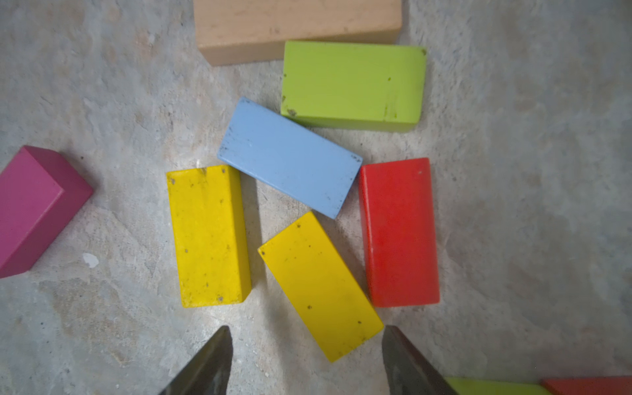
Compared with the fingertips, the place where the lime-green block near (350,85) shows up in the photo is higher.
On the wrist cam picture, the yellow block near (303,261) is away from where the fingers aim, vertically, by 2.3 cm up.
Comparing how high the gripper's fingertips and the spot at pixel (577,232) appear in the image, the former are lower.
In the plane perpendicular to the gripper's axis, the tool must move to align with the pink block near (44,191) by 12.7 cm to the left and 4.7 cm up.
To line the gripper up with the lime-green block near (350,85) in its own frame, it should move 1.8 cm to the right and 8.9 cm up.
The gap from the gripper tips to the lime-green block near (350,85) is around 10.2 cm.
